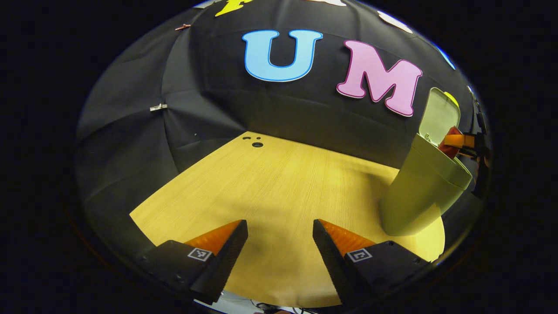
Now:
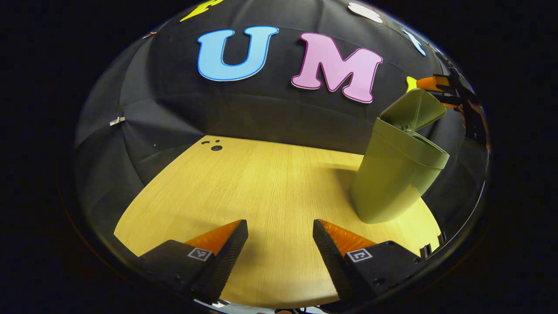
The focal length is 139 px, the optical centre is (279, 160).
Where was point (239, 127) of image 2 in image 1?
[282, 128]
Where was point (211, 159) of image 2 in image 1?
[251, 154]
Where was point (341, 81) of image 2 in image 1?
[385, 92]
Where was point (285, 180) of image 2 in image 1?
[321, 184]
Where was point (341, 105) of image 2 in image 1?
[383, 116]
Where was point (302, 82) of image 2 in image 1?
[347, 90]
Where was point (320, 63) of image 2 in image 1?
[364, 72]
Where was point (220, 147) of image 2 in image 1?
[261, 144]
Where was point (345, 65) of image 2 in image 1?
[388, 76]
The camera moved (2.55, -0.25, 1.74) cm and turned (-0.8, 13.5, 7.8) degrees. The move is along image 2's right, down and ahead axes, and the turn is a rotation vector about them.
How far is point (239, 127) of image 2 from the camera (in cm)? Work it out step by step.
Match in image 1: (282, 128)
Lens distortion: too large to triangulate
Estimated depth ≈ 63.2 cm
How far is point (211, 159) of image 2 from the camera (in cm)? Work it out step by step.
Match in image 1: (251, 154)
Lens distortion: too large to triangulate
Estimated depth ≈ 52.9 cm
